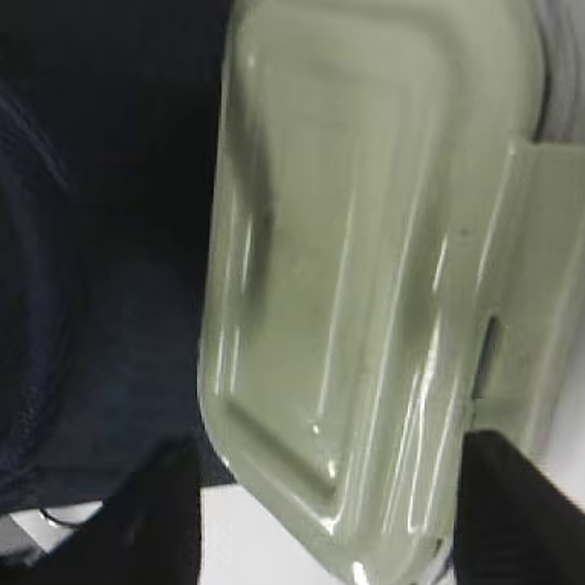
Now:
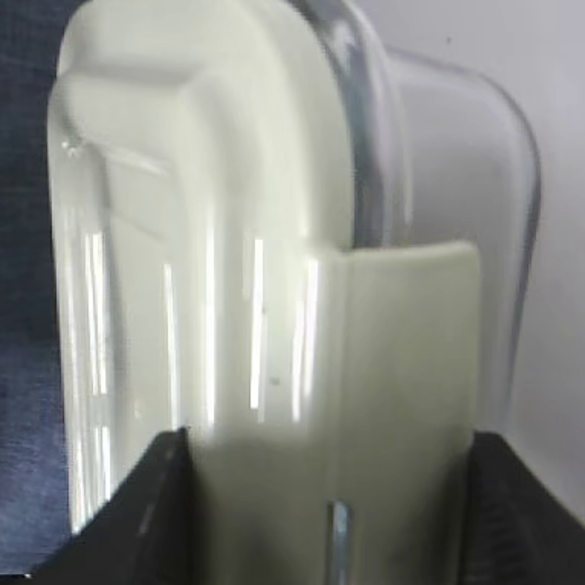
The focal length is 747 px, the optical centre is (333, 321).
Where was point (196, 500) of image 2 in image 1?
on the gripper
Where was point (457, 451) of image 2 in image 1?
on the gripper
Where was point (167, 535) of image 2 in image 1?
on the gripper
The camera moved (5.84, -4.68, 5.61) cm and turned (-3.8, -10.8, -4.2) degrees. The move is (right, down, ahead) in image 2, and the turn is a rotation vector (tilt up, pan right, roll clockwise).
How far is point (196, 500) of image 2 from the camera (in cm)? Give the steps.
Match in image 1: it moves with the camera, so can't triangulate
Depth by eye ≈ 10.1 cm
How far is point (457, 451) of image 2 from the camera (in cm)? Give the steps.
Match in image 1: it moves with the camera, so can't triangulate
Depth by eye ≈ 10.2 cm
